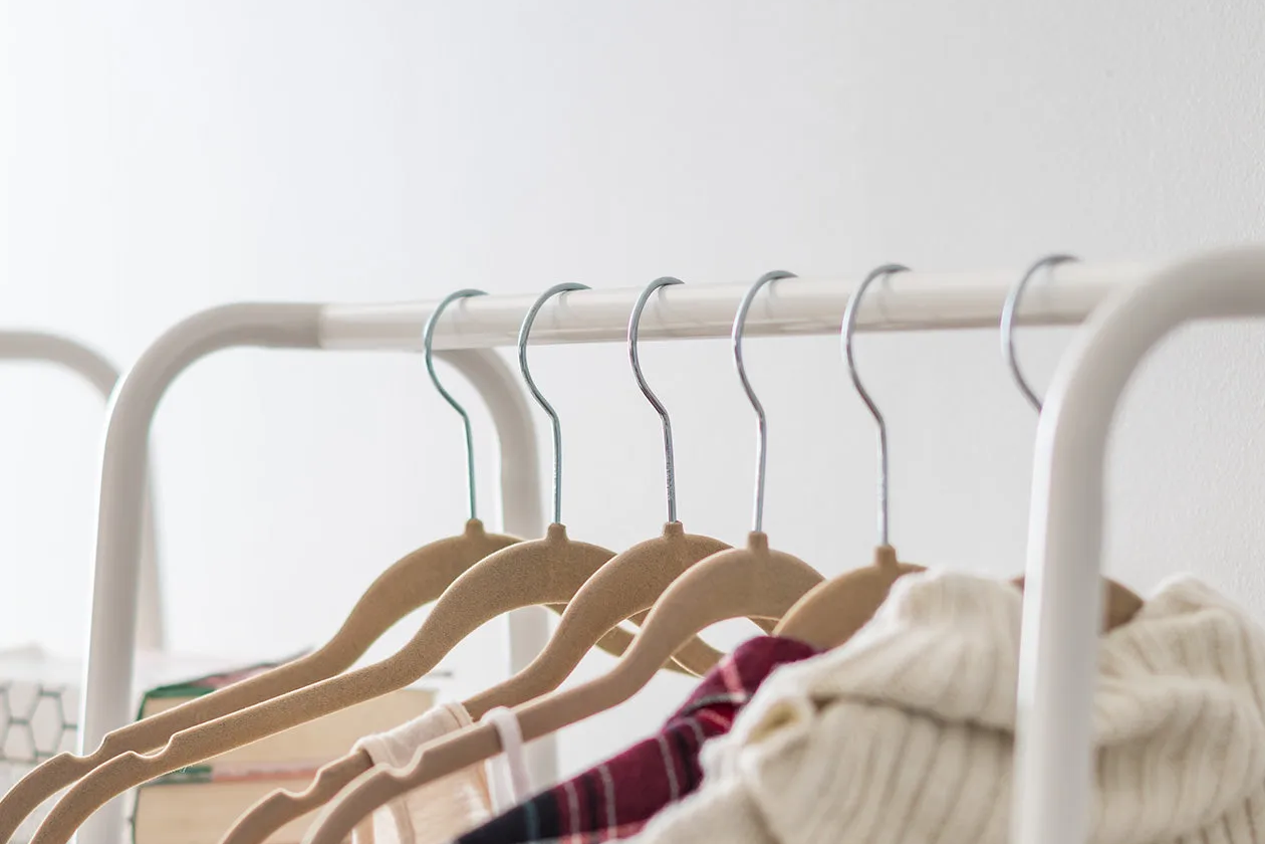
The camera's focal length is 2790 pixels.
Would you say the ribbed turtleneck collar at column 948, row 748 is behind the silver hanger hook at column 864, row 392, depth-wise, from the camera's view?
no

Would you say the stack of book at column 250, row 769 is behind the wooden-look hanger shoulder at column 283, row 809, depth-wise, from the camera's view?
yes

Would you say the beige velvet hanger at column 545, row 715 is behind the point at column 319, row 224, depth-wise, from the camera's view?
no

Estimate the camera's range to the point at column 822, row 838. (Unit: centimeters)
Somewhere near 88.7 cm.

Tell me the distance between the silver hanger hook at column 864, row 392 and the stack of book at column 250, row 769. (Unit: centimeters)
Somewhere around 62.4 cm.

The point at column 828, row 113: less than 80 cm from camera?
no

